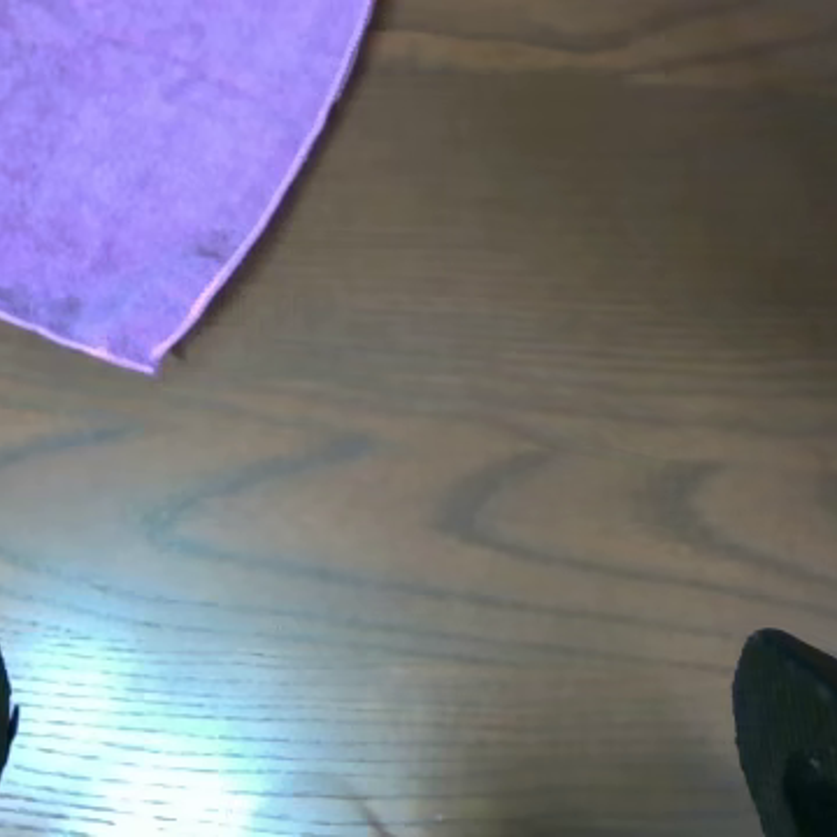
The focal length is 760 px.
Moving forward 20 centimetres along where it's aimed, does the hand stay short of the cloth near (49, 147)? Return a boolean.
true
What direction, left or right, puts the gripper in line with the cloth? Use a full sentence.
The cloth is positioned to the gripper's left.
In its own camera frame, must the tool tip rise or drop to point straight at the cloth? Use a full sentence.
The gripper, to aim squarely at the cloth, must move in the image up.
